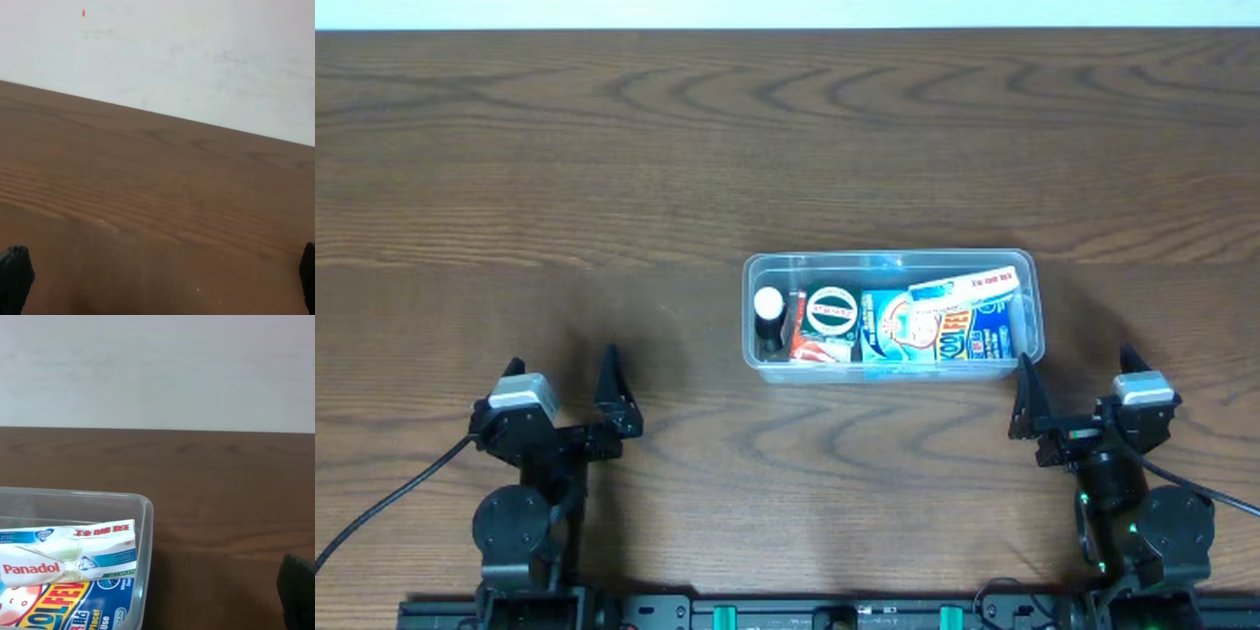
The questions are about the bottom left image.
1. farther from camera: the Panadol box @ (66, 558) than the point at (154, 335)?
No.
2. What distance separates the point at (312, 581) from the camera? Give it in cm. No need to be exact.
8 centimeters.
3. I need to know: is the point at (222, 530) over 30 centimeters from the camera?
Yes.
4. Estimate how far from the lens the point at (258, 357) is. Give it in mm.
543 millimeters.
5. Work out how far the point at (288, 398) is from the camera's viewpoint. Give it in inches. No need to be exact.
23 inches.
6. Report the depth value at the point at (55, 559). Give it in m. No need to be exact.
0.23 meters.
